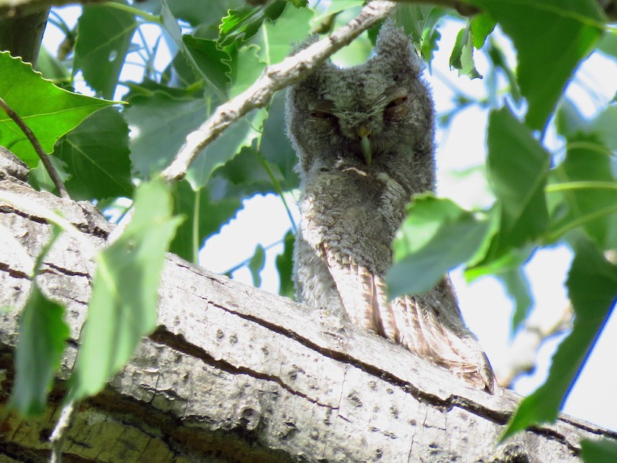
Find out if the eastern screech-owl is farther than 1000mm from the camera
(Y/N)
N

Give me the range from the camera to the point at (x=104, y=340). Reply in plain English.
The depth of the point at (x=104, y=340) is 253mm.

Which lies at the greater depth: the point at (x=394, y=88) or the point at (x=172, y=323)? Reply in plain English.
Of the point at (x=394, y=88) and the point at (x=172, y=323), the camera is farther from the point at (x=394, y=88).

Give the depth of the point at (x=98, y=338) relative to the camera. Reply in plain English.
The point at (x=98, y=338) has a depth from the camera of 254mm.

